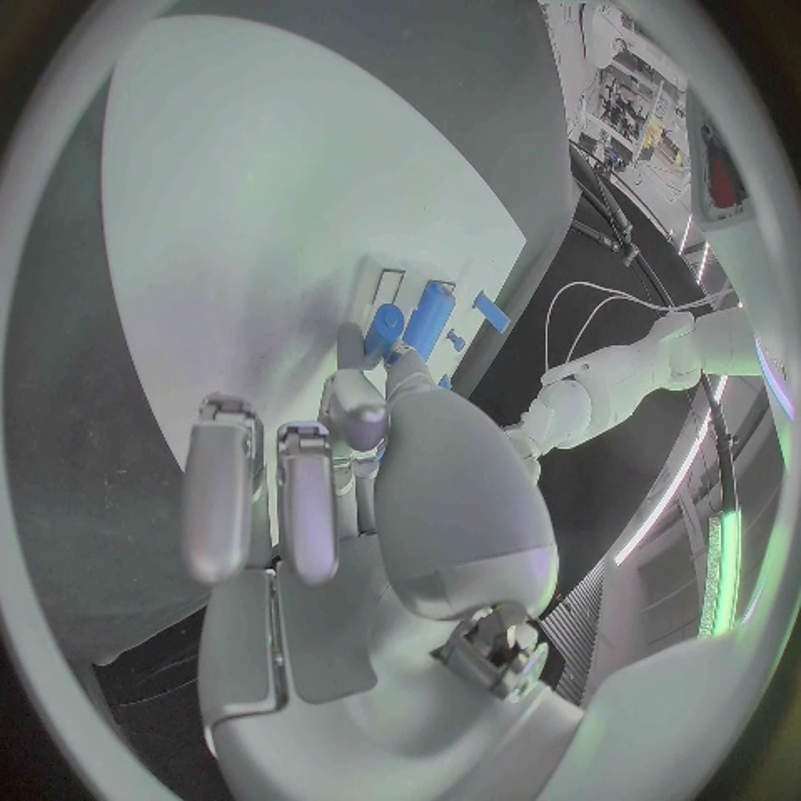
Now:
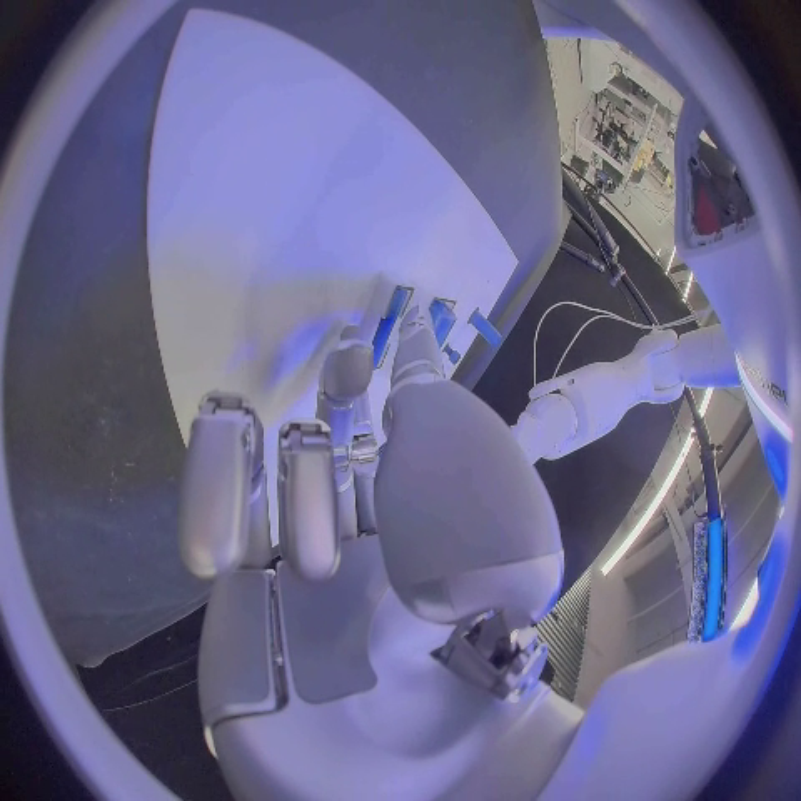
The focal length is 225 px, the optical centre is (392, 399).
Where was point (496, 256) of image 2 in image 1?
[501, 235]
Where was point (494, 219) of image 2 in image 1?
[497, 196]
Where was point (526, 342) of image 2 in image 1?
[538, 326]
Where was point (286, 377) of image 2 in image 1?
[278, 375]
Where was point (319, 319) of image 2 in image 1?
[308, 313]
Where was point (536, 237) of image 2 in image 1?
[544, 216]
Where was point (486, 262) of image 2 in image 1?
[491, 243]
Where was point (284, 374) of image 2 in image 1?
[276, 372]
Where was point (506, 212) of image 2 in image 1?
[510, 189]
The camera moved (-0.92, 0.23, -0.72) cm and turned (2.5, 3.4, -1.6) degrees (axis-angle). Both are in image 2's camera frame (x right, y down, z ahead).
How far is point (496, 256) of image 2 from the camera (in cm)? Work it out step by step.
In image 1: (501, 235)
Lens distortion: too large to triangulate
Estimated depth ≈ 22.7 cm
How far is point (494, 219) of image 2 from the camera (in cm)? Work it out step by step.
In image 1: (497, 196)
Lens distortion: too large to triangulate
Estimated depth ≈ 17.9 cm
